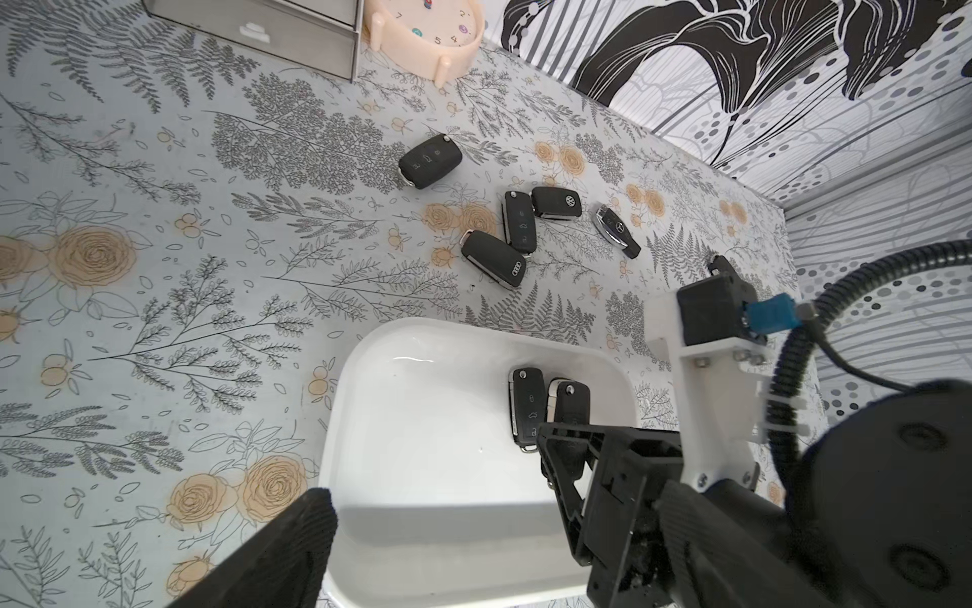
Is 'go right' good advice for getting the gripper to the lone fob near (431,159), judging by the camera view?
No.
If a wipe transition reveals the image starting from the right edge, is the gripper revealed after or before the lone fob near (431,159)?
Before.
